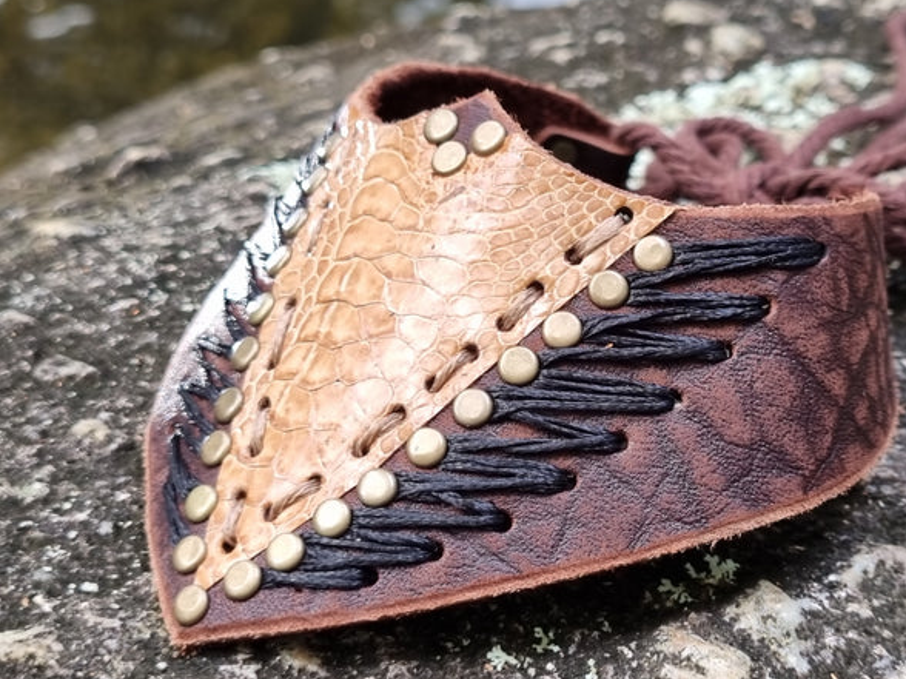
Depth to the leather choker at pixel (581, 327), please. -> 10.2 inches
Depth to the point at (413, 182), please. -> 10.6 inches
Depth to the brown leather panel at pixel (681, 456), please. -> 10.2 inches
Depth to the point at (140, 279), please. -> 13.3 inches
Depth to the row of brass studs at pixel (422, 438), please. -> 10.0 inches
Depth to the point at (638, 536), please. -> 10.1 inches
